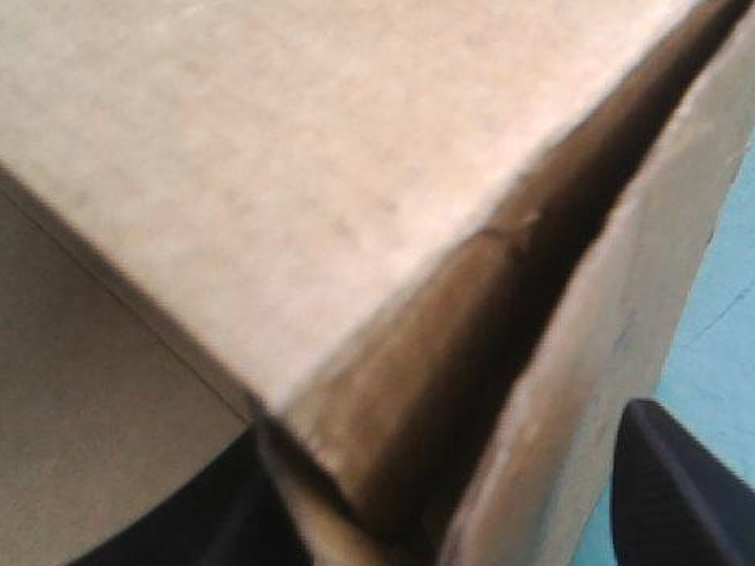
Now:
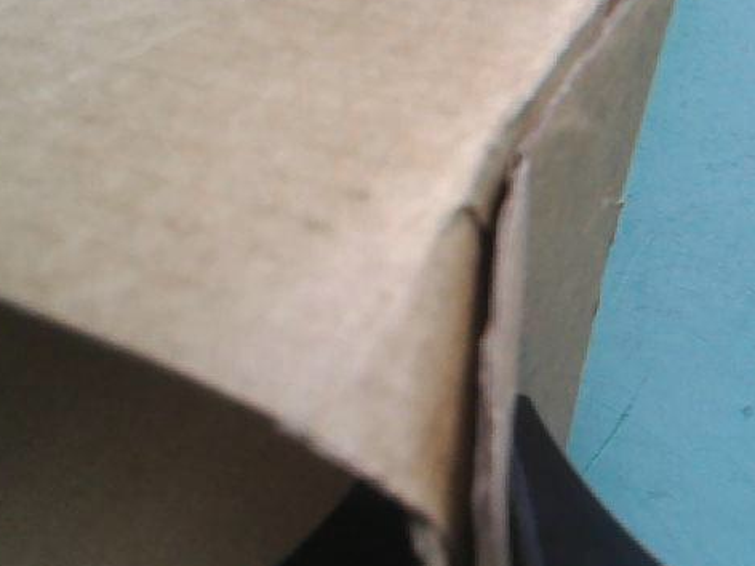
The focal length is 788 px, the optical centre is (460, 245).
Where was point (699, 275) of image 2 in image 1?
out of view
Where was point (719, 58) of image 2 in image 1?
out of view
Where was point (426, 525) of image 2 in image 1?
on the gripper
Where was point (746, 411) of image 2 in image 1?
out of view
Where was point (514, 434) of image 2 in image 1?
on the gripper
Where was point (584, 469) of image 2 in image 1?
[695, 338]
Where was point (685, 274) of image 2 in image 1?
out of view
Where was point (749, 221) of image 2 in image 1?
out of view
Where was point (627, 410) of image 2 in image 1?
[744, 293]
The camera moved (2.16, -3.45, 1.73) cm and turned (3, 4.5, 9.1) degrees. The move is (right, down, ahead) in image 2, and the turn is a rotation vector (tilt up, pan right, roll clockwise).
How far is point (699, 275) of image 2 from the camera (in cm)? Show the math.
Match in image 1: out of view, so can't triangulate
Depth ~ 25.7 cm
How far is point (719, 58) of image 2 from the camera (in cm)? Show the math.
Match in image 1: out of view, so can't triangulate
Depth ~ 29.5 cm
